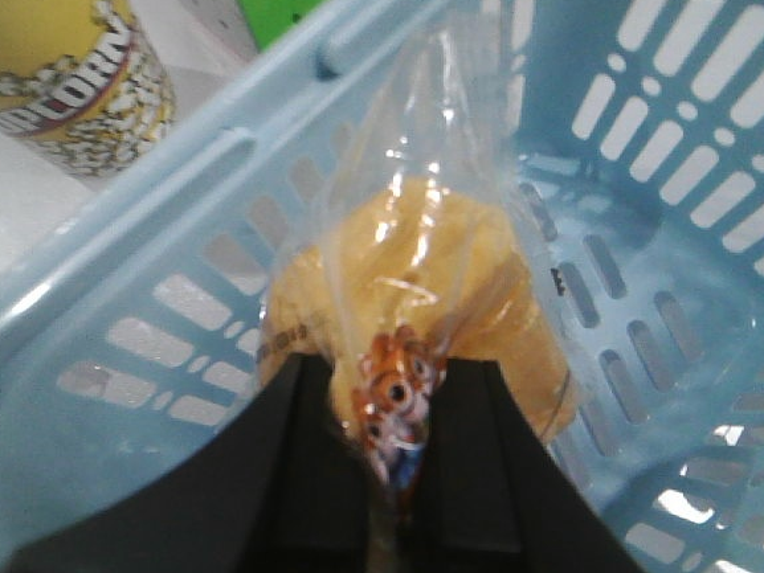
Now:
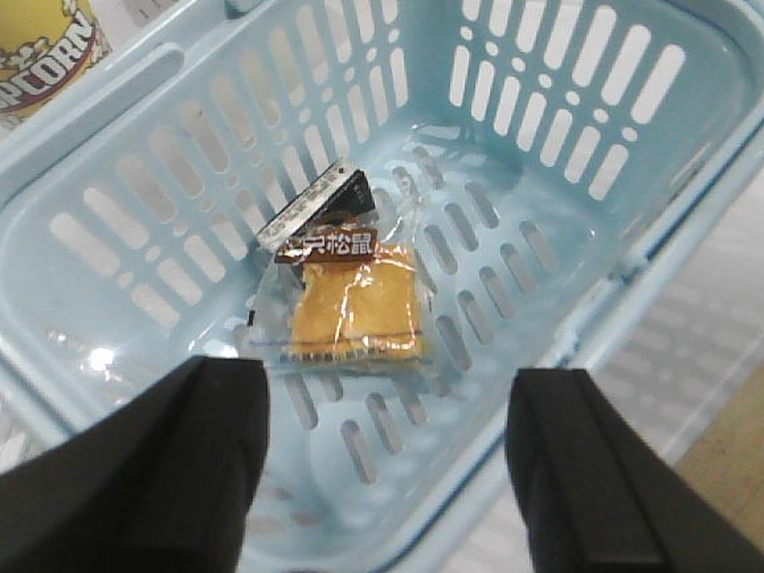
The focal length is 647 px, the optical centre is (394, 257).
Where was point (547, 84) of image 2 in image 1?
[726, 140]
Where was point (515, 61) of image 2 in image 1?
[684, 106]
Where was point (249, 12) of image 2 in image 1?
[347, 73]
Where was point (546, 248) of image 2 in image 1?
[687, 331]
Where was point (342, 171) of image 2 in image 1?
hidden
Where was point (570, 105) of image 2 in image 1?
[755, 170]
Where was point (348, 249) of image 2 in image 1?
hidden
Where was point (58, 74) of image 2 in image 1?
[86, 95]
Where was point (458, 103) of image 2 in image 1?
[584, 135]
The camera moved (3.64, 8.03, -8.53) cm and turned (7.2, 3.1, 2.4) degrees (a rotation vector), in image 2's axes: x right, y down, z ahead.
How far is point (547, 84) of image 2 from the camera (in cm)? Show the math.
Match in image 1: (726, 140)
Lens distortion: small
Corrected for the turn = (726, 140) rotated by (-7.2, -3.1, -2.4) degrees = (675, 212)
Shift in x = 675 − 547 = 128 px
Pixels from centre = 675 − 394 = 281 px
Depth = (focal length × move right − pixels from centre × move ahead) / shift = (647 × 3.64 − 281 × (-8.53)) / 128 = (2355.08 − (-2396.93)) / 128 = 4752.01 / 128 = 37.1 cm
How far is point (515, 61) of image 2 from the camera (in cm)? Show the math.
Match in image 1: (684, 106)
Lens distortion: small
Corrected for the turn = (684, 106) rotated by (-7.2, -3.1, -2.4) degrees = (633, 181)
Shift in y = 181 − 61 = 120 px
Pixels from centre = 181 − 257 = -76 px
Depth = (focal length × move down − pixels from centre × move ahead) / shift = (647 × 8.03 − (-76) × (-8.53)) / 120 = (5195.41 − 648.28) / 120 = 4547.13 / 120 = 37.9 cm
